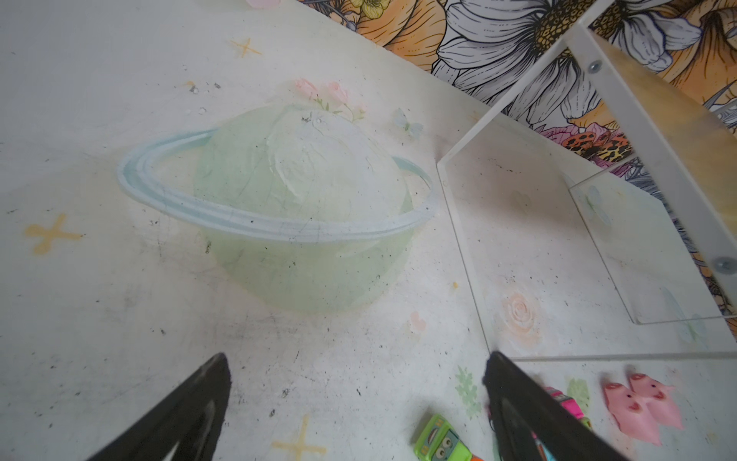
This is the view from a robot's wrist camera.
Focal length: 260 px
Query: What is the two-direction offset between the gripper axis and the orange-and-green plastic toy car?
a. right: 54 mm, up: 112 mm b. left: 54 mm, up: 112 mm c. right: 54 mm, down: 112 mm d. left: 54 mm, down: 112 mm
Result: c
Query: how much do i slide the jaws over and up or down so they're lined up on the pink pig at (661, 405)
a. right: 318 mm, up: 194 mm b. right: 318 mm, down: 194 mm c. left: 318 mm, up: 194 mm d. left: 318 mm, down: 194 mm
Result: b
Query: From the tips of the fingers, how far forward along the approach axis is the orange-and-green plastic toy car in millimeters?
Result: 29 mm.
